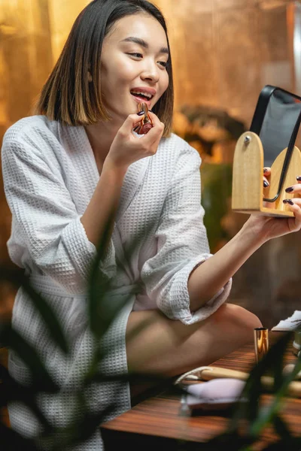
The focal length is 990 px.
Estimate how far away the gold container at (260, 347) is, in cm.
129.2
